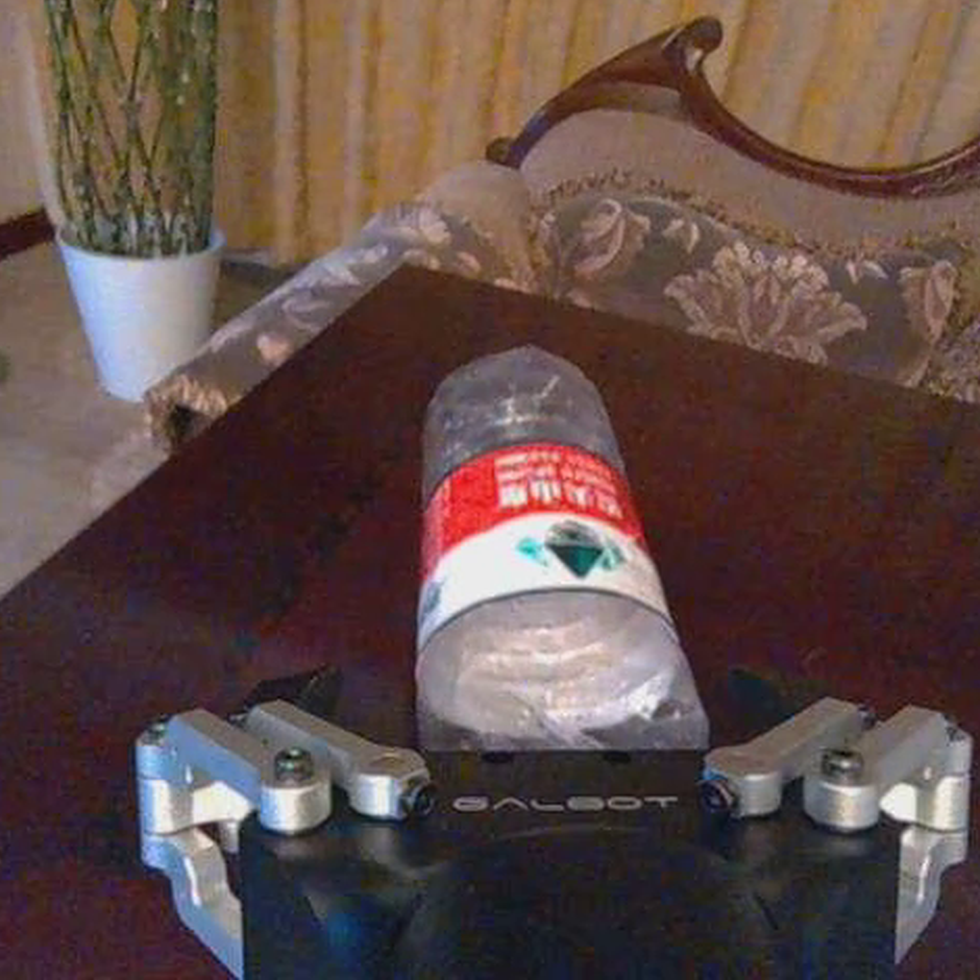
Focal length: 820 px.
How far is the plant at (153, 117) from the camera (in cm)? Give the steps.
Physical span: about 28.6 cm
Endpoints: (57, 117), (213, 117)
Span in pixels = 213 - 57 = 156 px
Distance from the camera = focal length * physical span / span in pixels = 820 * 28.6 / 156 = 150.3 cm
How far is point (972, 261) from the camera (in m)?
1.312
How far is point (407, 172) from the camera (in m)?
2.175
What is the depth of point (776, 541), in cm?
31.8
